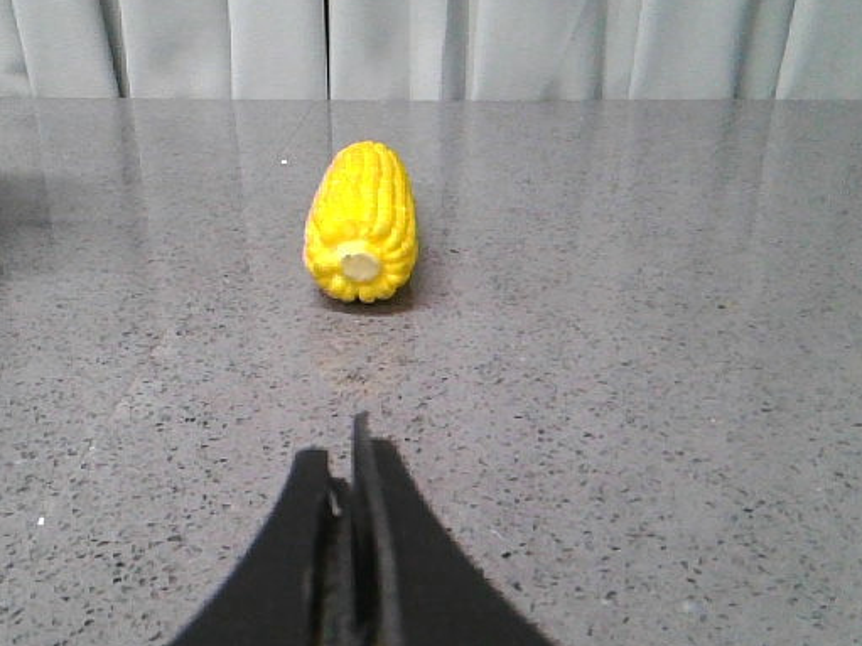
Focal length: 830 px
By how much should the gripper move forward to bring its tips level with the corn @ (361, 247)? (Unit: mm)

237

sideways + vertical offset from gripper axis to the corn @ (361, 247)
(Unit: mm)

8 right and 38 down

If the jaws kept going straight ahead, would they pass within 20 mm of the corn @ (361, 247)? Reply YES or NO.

NO

